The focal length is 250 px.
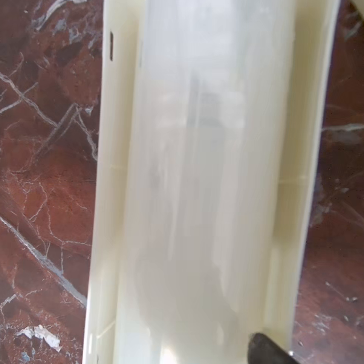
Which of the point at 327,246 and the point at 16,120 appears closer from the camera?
the point at 327,246

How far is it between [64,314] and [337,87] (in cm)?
23.4

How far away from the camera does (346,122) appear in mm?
157

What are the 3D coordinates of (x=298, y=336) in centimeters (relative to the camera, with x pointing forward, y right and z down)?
(15.6, 6.2, 8.1)

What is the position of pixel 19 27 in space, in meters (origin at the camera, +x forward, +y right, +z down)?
(0.216, -0.151, -0.136)

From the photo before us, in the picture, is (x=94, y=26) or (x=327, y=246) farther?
(x=94, y=26)

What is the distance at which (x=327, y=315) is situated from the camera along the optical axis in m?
0.154

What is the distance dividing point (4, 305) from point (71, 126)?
0.179 m

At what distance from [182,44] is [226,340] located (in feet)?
0.371

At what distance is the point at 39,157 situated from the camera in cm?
20.5

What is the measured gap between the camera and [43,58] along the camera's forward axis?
20.8 centimetres

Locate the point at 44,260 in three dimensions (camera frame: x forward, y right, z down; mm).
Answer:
(201, -123, 65)

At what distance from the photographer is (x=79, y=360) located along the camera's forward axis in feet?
0.622

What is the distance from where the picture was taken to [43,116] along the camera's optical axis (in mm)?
206

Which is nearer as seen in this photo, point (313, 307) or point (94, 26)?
point (313, 307)

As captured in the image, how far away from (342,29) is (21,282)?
0.282 meters

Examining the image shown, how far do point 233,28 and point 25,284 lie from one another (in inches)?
9.39

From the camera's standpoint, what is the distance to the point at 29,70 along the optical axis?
0.694 ft

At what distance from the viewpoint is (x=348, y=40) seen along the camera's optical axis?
0.158 metres

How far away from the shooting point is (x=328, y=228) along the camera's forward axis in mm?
156

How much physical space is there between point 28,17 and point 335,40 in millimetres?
234
